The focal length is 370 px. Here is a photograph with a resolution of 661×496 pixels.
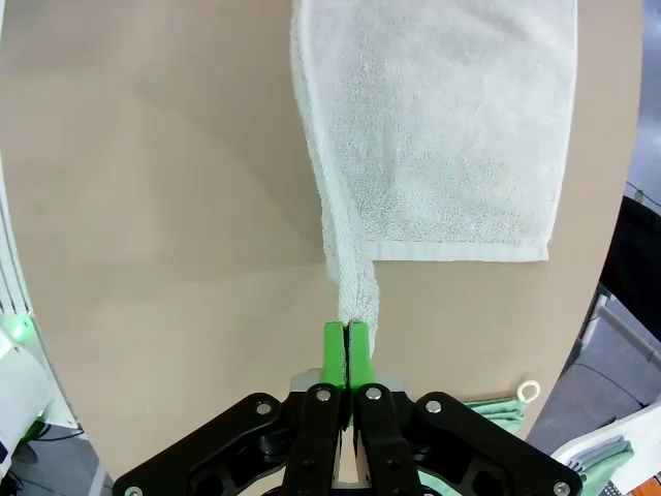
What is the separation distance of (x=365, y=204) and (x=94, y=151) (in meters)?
0.211

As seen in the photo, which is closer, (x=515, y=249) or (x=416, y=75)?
(x=416, y=75)

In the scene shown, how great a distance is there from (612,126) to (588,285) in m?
0.175

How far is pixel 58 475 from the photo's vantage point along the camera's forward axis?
1.529 meters

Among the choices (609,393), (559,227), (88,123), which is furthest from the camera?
(609,393)

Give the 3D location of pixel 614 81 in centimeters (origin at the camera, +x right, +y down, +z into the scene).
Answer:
(27.1, -16.4, 25.7)

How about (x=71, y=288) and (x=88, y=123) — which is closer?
(x=88, y=123)

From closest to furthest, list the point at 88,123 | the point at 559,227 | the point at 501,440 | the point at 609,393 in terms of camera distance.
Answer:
1. the point at 501,440
2. the point at 88,123
3. the point at 559,227
4. the point at 609,393

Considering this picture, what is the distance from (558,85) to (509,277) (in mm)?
181

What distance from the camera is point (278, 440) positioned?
9.3cm

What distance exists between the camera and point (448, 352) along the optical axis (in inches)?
13.72

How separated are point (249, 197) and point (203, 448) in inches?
8.13

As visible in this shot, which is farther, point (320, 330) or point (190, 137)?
point (320, 330)

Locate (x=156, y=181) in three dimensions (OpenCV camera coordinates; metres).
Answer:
(-0.128, -0.052, 0.250)

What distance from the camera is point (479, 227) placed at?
0.977 feet

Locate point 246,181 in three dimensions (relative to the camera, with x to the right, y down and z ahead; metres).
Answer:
(-0.061, -0.051, 0.260)

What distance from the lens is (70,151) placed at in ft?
0.754

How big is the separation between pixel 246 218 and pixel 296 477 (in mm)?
220

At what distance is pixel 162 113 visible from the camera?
232mm

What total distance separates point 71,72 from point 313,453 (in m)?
0.291

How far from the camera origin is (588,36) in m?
0.239

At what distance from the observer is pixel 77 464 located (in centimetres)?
148.9

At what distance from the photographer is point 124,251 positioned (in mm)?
267
